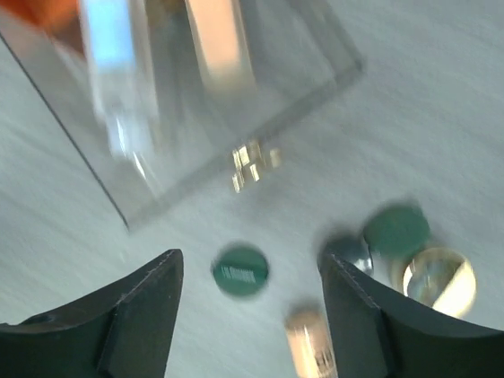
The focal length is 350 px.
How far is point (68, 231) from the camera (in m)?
0.350
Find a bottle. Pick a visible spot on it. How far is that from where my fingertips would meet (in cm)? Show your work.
Where the fingertips would meet: pixel (250, 257), depth ≈ 14.9 cm
Bottle: pixel (115, 24), depth ≈ 20.7 cm
Forward = object depth − fingertip depth = 20.7 − 14.9 = 5.8 cm
Right of the fingertips ≈ -8.2 cm
Down from the fingertips ≈ -13.1 cm
Straight-line distance = √(forward² + right² + down²) = √(5.8² + (-8.2)² + (-13.1)²) = 16.5 cm
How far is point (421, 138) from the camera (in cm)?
30.5
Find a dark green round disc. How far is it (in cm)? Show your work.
Location: (240, 271)
Edge pixels: (223, 289), (260, 252)
Span in pixels = √((260 − 223)² + (289 − 252)²) = 52 px
Real span ≈ 5.0 cm
Depth = focal length × real span ÷ span in pixels = 350 × 5.0 ÷ 52 = 33.7 cm
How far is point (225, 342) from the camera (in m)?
0.344
